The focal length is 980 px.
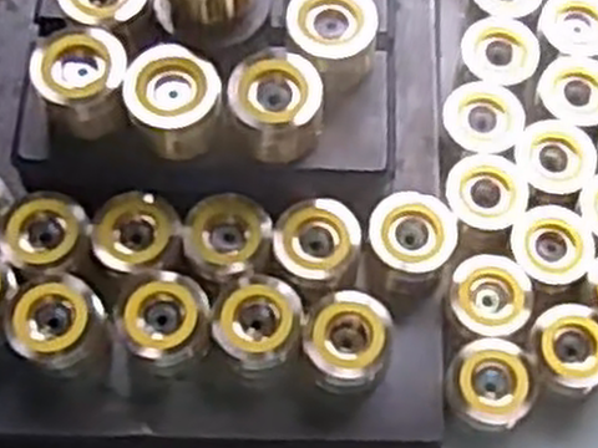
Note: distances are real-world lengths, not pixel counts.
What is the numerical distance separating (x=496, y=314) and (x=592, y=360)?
4.9 centimetres

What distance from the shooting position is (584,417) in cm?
47.8

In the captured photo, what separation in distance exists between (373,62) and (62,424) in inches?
8.73

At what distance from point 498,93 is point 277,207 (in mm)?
135

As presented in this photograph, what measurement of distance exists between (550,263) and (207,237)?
6.51 inches

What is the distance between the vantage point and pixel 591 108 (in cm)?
50.7

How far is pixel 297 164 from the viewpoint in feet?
1.508

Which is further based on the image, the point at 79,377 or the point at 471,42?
the point at 471,42

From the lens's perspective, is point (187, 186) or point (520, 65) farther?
point (520, 65)

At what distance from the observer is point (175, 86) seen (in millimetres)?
444

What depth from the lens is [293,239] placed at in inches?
18.18

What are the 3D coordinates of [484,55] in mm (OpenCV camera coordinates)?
(99, -90, 520)

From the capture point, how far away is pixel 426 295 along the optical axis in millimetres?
481

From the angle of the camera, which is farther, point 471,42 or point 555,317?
point 471,42

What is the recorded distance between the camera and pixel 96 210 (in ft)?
1.538

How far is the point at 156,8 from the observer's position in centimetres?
45.1

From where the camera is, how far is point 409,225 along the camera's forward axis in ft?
1.535

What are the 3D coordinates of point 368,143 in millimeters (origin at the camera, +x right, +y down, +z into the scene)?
(32, -38, 460)

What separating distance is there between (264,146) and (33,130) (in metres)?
0.106

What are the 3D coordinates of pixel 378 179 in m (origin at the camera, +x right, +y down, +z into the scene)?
(0.037, -0.021, 0.461)

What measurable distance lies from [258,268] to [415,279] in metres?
0.078
